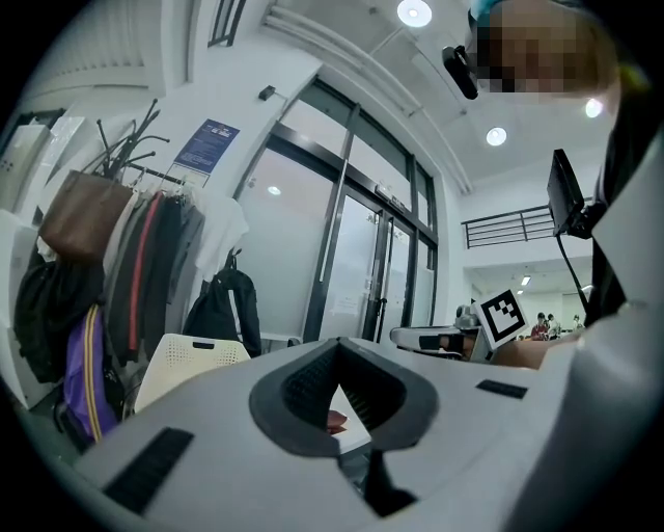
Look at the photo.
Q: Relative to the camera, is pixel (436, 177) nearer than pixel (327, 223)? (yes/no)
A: No
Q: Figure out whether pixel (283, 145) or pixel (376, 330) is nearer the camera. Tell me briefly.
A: Pixel (283, 145) is closer.
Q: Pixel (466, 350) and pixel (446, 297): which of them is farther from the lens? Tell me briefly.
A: It's pixel (446, 297).
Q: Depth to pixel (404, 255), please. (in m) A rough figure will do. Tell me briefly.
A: 2.3 m.
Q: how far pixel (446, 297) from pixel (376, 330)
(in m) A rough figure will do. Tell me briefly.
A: I'd say 1.8 m.
